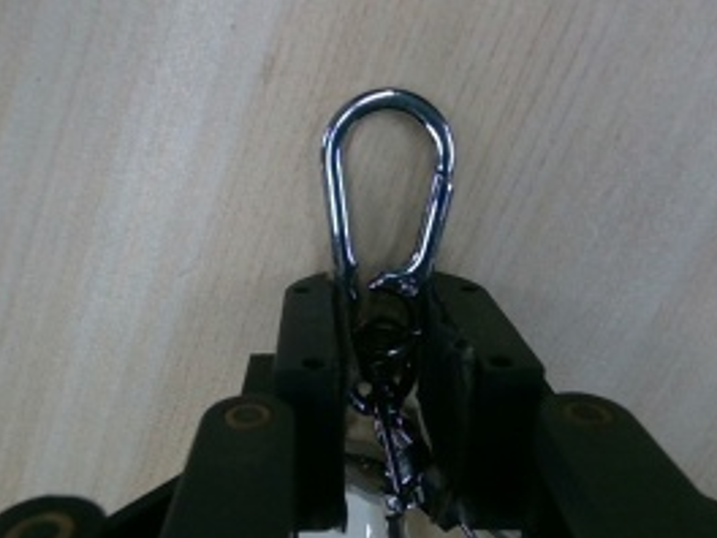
What's the range from the camera to the spot at pixel x=291, y=256?
A: 11 centimeters B: 15 centimeters
Answer:
A
From the camera, how far is the silver carabiner @ x=389, y=183?
A: 6 centimeters B: 3 centimeters C: 19 centimeters D: 10 centimeters
Answer:
D
What's the distance between the spot at pixel x=20, y=398 and the silver carabiner @ x=389, y=183?
A: 6 centimeters B: 8 centimeters
Answer:
B
Compute the depth of the spot at pixel x=186, y=205 in camera coordinates.
A: 22 centimeters B: 10 centimeters
Answer:
B
